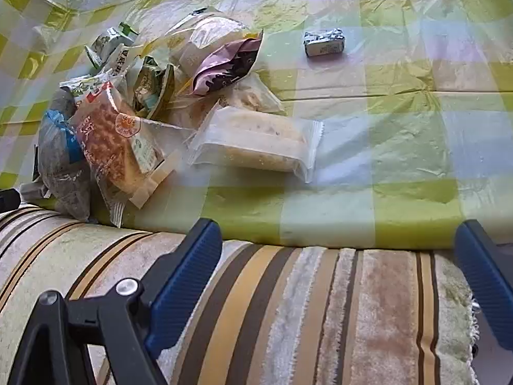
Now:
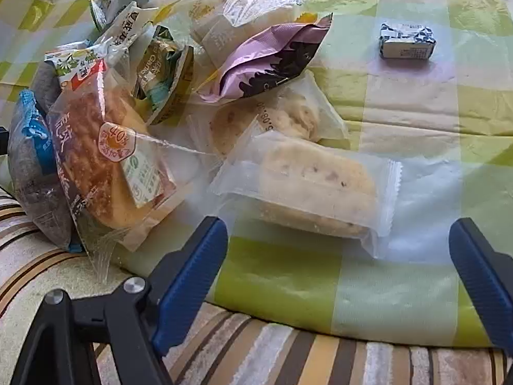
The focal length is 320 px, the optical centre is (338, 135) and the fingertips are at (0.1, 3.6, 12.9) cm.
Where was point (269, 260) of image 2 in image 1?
[233, 197]
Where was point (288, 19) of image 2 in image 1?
[236, 39]
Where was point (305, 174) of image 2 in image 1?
[251, 129]
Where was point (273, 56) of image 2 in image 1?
[227, 63]
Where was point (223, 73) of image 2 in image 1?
[194, 77]
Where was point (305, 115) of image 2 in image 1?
[252, 98]
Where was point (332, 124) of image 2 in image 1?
[270, 102]
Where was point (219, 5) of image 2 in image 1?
[188, 36]
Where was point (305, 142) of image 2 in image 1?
[250, 111]
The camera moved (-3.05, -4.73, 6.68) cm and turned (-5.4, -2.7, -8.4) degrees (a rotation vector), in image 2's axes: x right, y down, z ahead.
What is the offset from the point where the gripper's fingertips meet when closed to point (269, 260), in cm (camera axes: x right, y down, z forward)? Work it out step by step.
Match in image 1: (233, 197)
Lens distortion: large, but it mostly cancels out here
Corrected for the turn = (233, 197) rotated by (5.4, 2.7, 8.4) degrees = (245, 151)
Parallax in y = 151 − 260 = -109 px
Pixels from centre = 151 − 135 = 16 px
Depth = (focal length × move down − pixels from centre × move ahead) / parallax = (320 × (-4.73) − 16 × 6.68) / (-109) = (-1513.6 − 106.88) / (-109) = -1620.48 / (-109) = 14.9 cm
Right of the camera ≈ -3.5 cm
Down from the camera ≈ 6.2 cm
From the fingertips = (right, down, depth) − fingertips = (-3.5, 6.2, 14.9) − (0.1, 3.6, 12.9) = (-3.6, 2.6, 2.0) cm
Is that point where the fingertips would close? no
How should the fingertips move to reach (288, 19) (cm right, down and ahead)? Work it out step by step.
Match in image 1: (236, 39)
Lens distortion: too large to triangulate
Depth ≈ 18.2 cm
Right of the camera ≈ -3.0 cm
Down from the camera ≈ -6.9 cm
From the fingertips = (right, down, depth) − fingertips = (-3.0, -6.9, 18.2) − (0.1, 3.6, 12.9) = (-3.1, -10.5, 5.3) cm
Is that point where the fingertips would close? no
